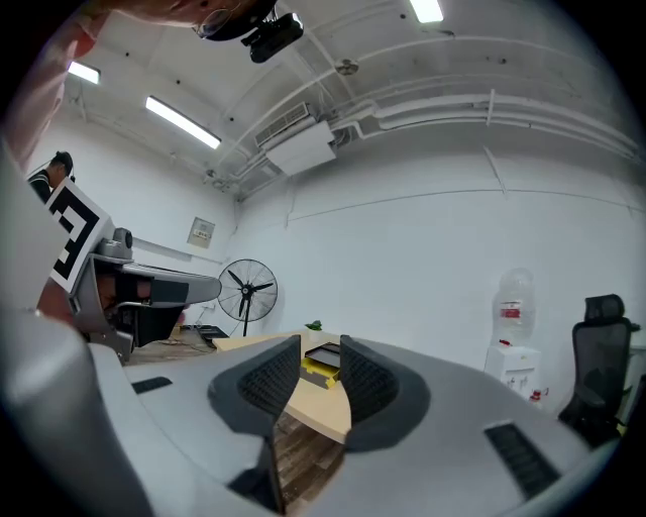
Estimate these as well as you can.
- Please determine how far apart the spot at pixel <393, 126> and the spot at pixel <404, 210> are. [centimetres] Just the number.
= 83.1
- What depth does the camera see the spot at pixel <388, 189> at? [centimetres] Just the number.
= 141.6
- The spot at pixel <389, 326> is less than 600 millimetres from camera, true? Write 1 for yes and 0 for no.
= 0
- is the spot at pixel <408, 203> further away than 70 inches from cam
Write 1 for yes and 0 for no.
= 0
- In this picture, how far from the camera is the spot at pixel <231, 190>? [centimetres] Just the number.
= 272.2
